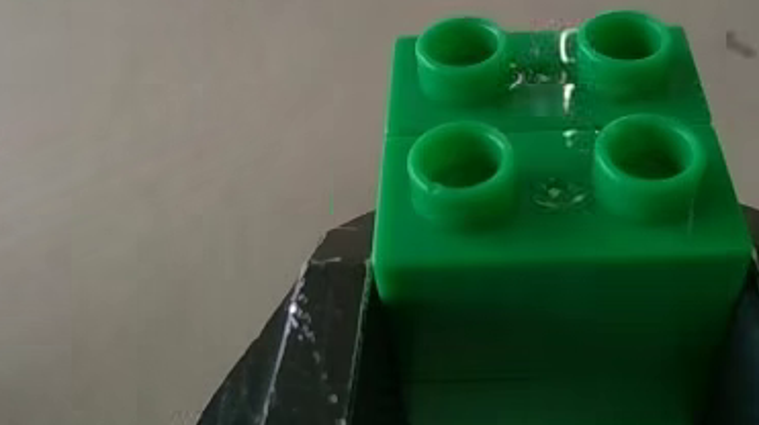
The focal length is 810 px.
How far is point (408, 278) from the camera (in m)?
0.07
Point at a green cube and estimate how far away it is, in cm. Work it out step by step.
Pixel: (561, 244)
Endpoints: (374, 240), (745, 231)
Size in pixels = √((745 − 374)² + (240 − 231)²) = 371 px
Physical size ≈ 3.2 cm
Depth = focal length × physical size / size in pixels = 810 × 3.2 / 371 = 7.0 cm
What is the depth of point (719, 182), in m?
0.07
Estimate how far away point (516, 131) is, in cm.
8.0
